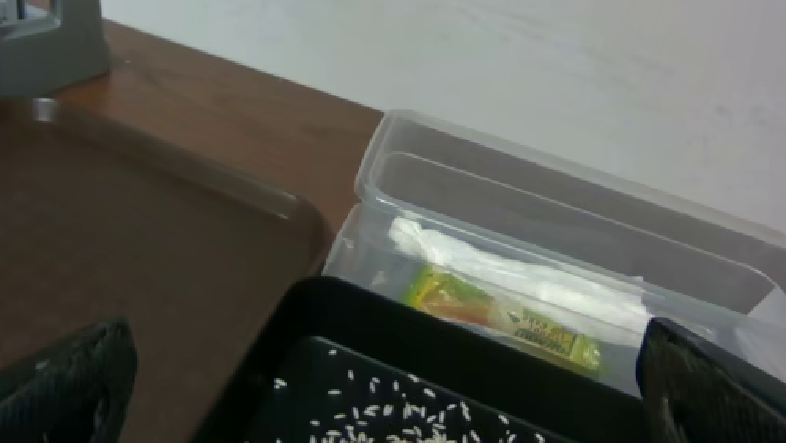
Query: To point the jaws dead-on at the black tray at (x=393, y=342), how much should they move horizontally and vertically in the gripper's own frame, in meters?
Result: You'd move 0.007 meters right and 0.144 meters down.
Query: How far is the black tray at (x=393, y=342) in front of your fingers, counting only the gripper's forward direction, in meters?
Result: Close to 0.161 meters.
